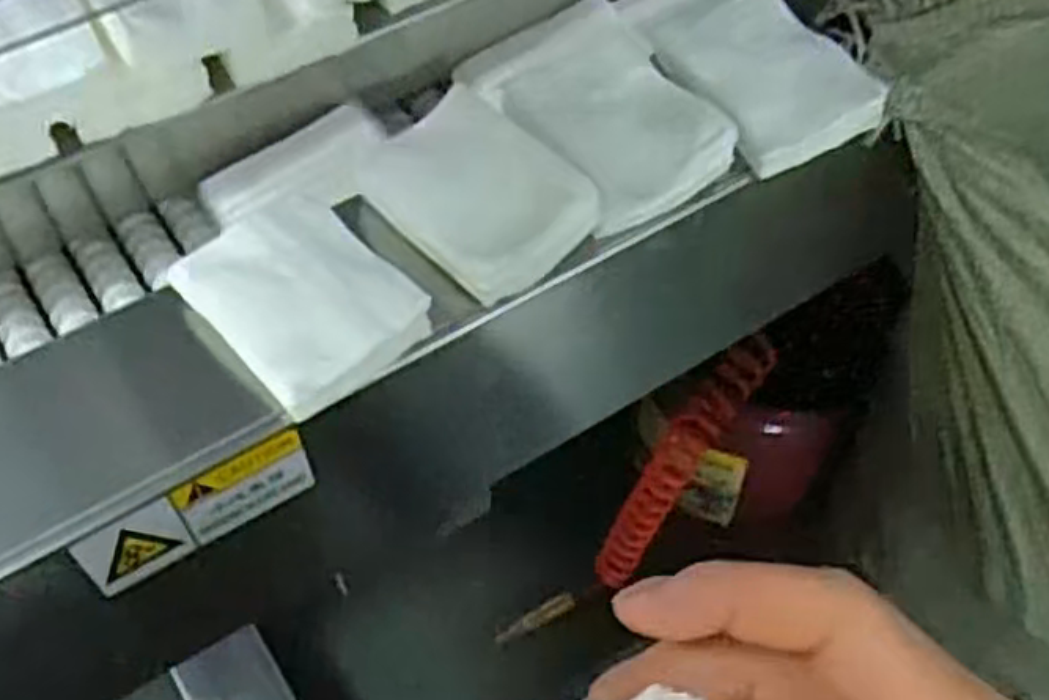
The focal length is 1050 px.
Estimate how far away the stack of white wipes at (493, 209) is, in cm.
48.1
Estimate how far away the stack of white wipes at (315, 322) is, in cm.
45.9
